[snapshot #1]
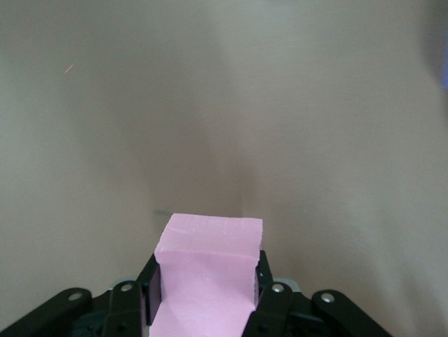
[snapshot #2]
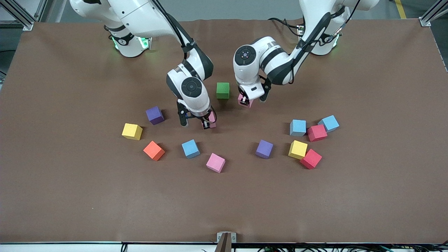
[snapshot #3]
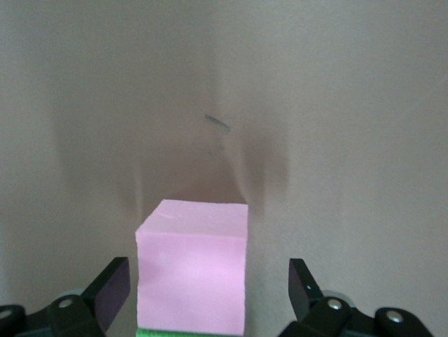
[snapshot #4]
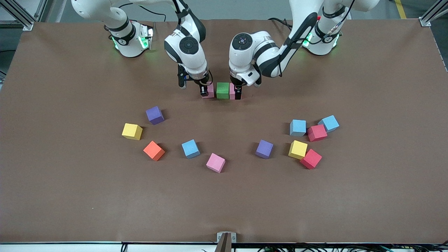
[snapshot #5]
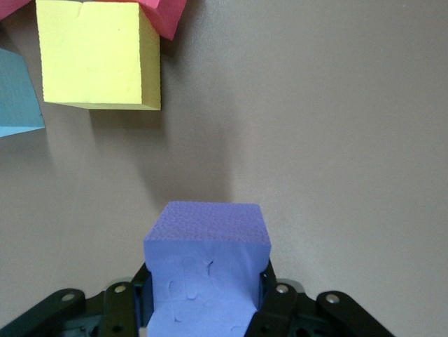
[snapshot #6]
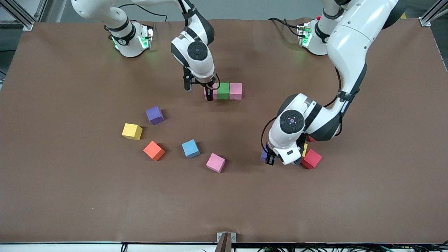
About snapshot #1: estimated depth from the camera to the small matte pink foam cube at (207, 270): 6 in
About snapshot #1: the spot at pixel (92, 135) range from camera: 10 in
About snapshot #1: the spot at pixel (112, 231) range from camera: 10 in
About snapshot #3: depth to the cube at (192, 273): 6 in
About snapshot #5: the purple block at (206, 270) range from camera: 5 in
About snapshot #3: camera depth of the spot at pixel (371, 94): 7 in
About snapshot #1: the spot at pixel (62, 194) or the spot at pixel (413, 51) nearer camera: The spot at pixel (413, 51)
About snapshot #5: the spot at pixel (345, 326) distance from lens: 4 in
